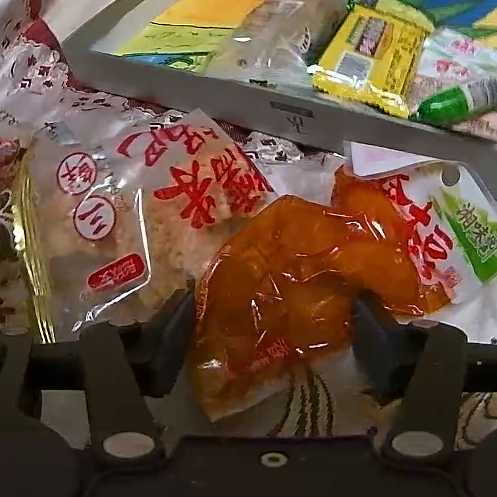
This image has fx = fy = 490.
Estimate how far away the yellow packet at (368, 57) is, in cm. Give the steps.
Physical size ≈ 4.9 cm
Opposite edges: (329, 44), (413, 72)
Size in the image = √((413 - 329)² + (72 - 44)²) = 89 px
Depth = focal length · physical size / size in the image = 490 · 4.9 / 89 = 27.0 cm
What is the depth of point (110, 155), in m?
0.174
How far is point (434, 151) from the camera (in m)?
0.212
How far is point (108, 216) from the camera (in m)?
0.164
